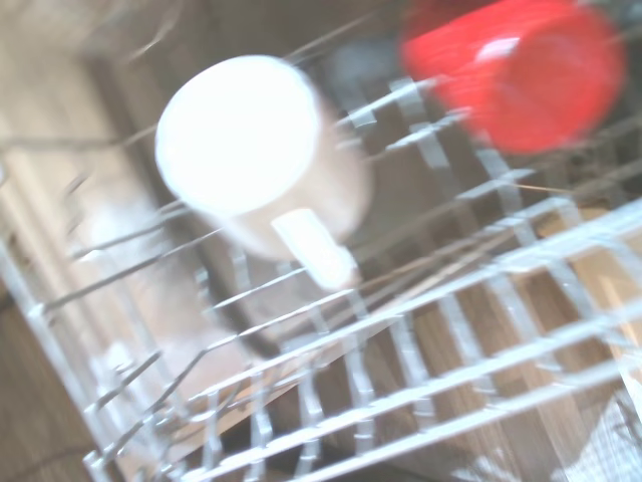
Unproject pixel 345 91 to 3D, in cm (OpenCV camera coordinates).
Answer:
(1.1, -10.3, 40.5)

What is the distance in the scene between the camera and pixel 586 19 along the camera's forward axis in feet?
0.879

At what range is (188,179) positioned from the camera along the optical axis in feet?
1.024

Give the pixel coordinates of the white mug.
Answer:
(250, 151)

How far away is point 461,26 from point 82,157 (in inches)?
11.35

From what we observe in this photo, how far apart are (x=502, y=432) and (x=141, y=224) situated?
842mm

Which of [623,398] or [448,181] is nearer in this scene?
[448,181]

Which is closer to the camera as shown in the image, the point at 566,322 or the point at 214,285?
the point at 214,285

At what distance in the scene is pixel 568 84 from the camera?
28.6cm

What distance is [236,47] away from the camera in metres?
0.414

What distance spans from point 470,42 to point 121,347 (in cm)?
34.2

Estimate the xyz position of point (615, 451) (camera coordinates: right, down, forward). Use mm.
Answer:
(513, 371, 1088)

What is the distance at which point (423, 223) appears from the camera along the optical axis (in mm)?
430

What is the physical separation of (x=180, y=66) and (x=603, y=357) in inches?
35.75

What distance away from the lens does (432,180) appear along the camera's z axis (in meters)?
0.425

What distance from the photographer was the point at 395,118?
0.413m

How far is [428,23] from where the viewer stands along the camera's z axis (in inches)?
12.73

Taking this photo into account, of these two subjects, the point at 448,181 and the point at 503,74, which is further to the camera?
the point at 448,181
